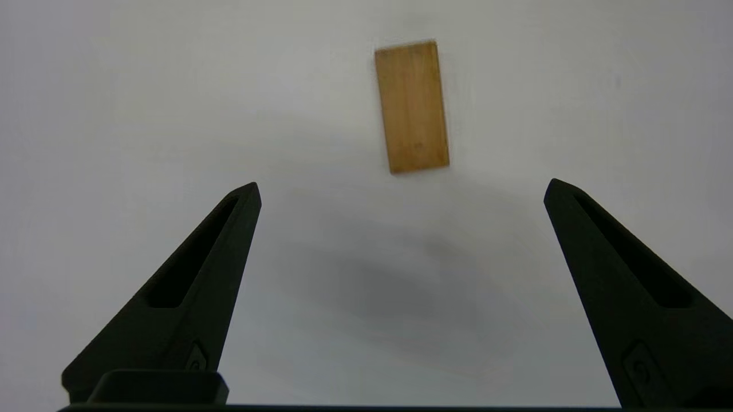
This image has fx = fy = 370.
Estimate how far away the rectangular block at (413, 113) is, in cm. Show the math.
True size ≈ 6.7 cm
Edge pixels: (404, 46), (421, 169)
Apparent size = √((421 - 404)² + (169 - 46)²) = 124 px
Distance = focal length · true size / apparent size = 370 · 6.7 / 124 = 20.0 cm
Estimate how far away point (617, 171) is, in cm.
22.6
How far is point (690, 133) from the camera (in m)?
0.222
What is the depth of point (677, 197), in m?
0.229
